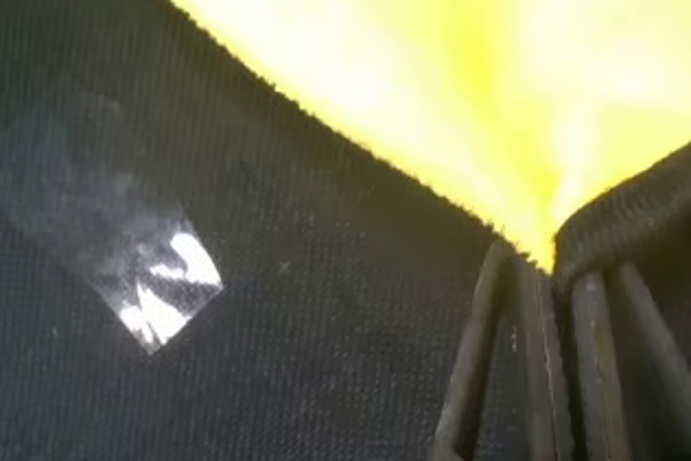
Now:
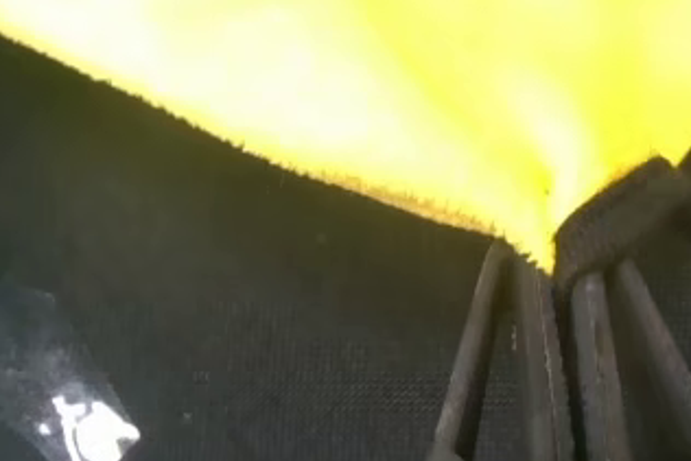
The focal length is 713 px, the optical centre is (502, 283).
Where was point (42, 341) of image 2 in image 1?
[107, 164]
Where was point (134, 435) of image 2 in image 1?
[216, 285]
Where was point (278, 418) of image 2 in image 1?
[397, 275]
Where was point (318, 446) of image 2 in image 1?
[444, 313]
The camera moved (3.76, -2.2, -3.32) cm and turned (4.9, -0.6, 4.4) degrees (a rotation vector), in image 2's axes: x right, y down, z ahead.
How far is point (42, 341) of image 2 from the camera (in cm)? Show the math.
Match in image 1: (107, 164)
Lens distortion: small
Without the rotation = (107, 164) rotated by (-4.9, 0.6, -4.4) degrees = (115, 256)
Shift in y = 256 - 341 = -85 px
Pixels from centre = 256 - 283 = -27 px
Depth = (focal length * move down - pixels from centre * move ahead) / shift = (713 * (-2.2) - (-27) * (-3.32)) / (-85) = (-1568.6 - 89.64) / (-85) = -1658.24 / (-85) = 19.5 cm
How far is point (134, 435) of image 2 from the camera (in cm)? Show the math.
Match in image 1: (216, 285)
Lens distortion: small
Without the rotation = (216, 285) rotated by (-4.9, 0.6, -4.4) degrees = (227, 368)
Shift in x = 227 - 134 = 93 px
Pixels from centre = 227 - 502 = -275 px
Depth = (focal length * move right - pixels from centre * move ahead) / shift = (713 * 3.76 - (-275) * (-3.32)) / 93 = (2680.88 - 913) / 93 = 1767.88 / 93 = 19.0 cm
